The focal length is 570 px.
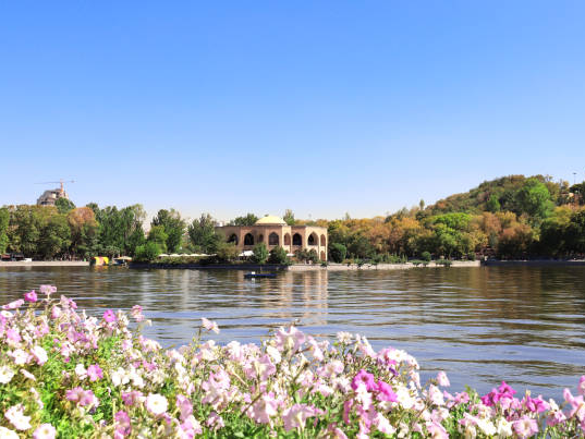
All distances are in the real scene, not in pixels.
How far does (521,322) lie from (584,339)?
12.3 feet

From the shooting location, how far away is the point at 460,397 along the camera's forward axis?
182 inches

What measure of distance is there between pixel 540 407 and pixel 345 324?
15.5 m

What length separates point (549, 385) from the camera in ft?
34.3

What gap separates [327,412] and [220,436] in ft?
2.38

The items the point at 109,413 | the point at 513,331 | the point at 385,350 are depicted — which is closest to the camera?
the point at 385,350

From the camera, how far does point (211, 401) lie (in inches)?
150

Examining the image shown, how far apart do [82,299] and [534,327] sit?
21401 mm

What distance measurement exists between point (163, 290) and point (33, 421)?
3381 cm

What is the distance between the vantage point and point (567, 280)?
45507mm

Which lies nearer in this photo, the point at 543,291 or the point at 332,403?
the point at 332,403

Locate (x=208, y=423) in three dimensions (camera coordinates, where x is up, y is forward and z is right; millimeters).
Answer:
(-1343, 3752, -552)

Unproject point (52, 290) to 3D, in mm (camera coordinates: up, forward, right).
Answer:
(-832, 6726, -2811)

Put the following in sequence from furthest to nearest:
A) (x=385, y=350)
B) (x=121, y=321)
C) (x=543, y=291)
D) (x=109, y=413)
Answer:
(x=543, y=291) → (x=121, y=321) → (x=109, y=413) → (x=385, y=350)

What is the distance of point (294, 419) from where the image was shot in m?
2.95

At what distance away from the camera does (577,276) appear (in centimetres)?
5283

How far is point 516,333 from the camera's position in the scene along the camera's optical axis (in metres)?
17.1

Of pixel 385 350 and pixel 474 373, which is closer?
pixel 385 350

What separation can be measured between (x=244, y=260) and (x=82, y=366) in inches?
2825

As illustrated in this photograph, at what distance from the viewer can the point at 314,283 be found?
44439 mm

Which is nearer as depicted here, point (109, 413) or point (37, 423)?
point (37, 423)

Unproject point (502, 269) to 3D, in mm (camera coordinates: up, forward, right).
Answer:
(-6614, 74041, 27679)

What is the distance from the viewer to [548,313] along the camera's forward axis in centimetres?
2246
